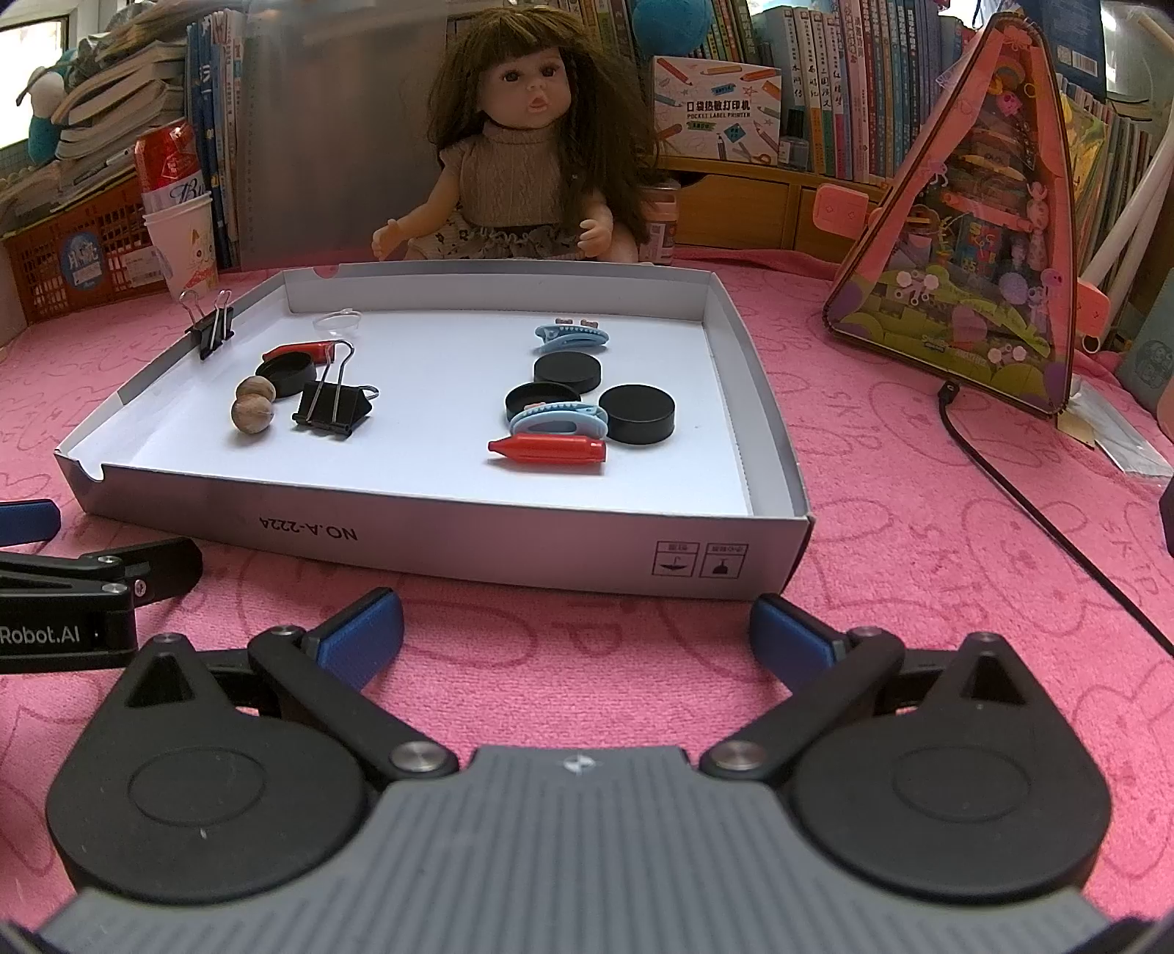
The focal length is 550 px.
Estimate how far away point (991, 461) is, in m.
0.226
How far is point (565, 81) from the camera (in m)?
0.330
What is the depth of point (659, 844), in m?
0.041
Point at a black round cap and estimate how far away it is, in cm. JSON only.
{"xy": [291, 369], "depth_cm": 26.4}
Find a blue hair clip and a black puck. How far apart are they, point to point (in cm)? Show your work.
Blue hair clip: at (577, 419), depth ≈ 21.7 cm
Black puck: at (642, 415), depth ≈ 22.5 cm
Difference in the image plane ≈ 2.7 cm
Depth difference = 22.5 − 21.7 = 0.8 cm
Total distance = √(difference in the image plane² + depth difference²) = √(2.7² + 0.8²) = 2.8 cm
